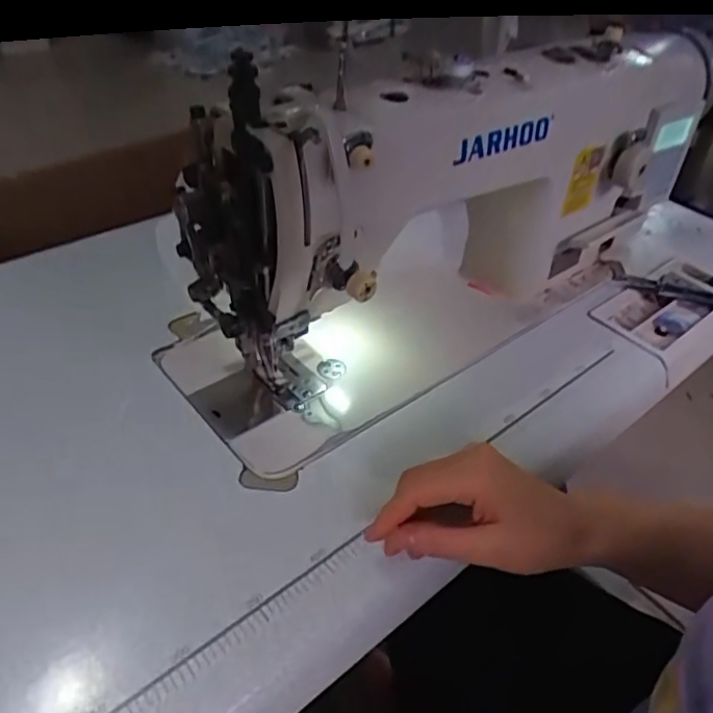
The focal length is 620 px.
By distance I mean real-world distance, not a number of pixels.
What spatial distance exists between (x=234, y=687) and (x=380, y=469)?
0.185m

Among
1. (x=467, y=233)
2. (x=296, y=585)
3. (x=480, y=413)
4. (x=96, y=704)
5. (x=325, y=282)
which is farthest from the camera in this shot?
(x=467, y=233)

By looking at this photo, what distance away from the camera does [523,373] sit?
22.26 inches

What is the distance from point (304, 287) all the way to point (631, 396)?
12.82 inches

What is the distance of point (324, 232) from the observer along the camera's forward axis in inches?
16.47

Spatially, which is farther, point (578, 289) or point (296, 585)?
point (578, 289)

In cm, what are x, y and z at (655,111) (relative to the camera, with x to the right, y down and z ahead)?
(29.8, -24.4, 61.7)

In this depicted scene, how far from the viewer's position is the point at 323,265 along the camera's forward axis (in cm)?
43.8

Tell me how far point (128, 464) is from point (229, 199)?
206 millimetres

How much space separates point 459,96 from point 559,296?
276 millimetres

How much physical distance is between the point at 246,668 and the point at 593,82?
21.09 inches

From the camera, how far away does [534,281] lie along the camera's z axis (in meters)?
0.654

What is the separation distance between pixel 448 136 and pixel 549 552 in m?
0.294

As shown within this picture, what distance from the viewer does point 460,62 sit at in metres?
0.480

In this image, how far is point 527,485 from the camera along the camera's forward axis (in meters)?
0.405

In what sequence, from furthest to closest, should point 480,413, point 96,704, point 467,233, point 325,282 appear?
point 467,233 > point 480,413 > point 325,282 > point 96,704

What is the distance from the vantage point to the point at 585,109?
55.1 centimetres

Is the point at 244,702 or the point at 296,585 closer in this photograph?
the point at 244,702

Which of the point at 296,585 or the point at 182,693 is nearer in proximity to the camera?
the point at 182,693

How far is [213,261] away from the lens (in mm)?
486

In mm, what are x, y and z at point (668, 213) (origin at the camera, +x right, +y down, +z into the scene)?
(405, -185, 801)

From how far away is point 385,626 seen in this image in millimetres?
403

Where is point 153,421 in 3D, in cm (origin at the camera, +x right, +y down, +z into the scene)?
(-15.8, 5.0, 48.3)
